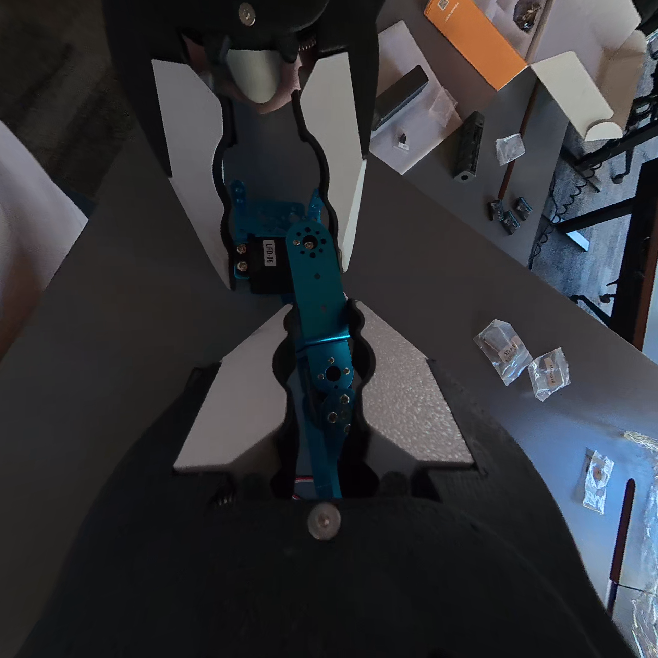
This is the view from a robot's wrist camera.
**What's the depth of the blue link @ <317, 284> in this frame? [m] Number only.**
0.141

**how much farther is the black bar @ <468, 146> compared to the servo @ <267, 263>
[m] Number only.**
0.549

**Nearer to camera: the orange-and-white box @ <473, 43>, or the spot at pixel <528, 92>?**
orange-and-white box @ <473, 43>

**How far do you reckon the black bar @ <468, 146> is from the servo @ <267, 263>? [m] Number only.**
0.795

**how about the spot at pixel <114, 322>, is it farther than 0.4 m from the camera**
No

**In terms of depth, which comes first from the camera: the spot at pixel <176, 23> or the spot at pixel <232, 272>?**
spot at pixel <176, 23>

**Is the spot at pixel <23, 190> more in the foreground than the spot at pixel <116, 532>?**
No

